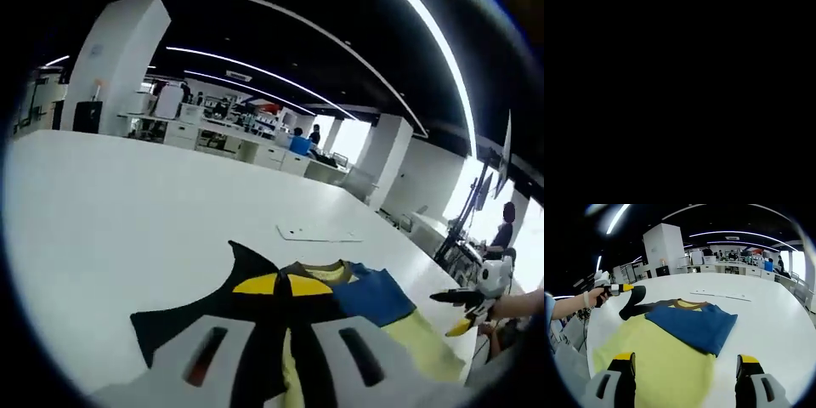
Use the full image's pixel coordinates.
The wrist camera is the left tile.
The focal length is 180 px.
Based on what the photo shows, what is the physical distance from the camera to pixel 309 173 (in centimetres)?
278.5

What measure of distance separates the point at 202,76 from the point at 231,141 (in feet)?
10.577

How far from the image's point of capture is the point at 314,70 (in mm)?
3416

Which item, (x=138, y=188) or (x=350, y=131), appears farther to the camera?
(x=350, y=131)

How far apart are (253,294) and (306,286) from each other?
0.031m

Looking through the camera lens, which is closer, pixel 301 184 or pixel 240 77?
pixel 301 184

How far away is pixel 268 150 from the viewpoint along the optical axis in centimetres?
221.8

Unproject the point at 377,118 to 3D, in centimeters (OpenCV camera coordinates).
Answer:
(296.9, -247.7, 446.8)

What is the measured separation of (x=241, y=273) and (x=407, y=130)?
5019 millimetres

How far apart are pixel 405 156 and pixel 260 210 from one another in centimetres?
548.7

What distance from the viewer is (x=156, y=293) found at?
156mm

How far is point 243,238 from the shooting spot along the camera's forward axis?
0.334m

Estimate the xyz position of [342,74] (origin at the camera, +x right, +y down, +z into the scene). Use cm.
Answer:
(136.2, -276.3, 306.6)

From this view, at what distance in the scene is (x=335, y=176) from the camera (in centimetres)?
288.3

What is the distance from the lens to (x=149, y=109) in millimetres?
1514

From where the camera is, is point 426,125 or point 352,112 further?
point 352,112

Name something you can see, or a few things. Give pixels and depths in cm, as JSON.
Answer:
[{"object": "dark grey sleeve", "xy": [192, 316], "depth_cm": 15.3}, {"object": "strip", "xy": [316, 232], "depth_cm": 46.3}]

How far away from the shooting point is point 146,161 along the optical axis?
473 mm
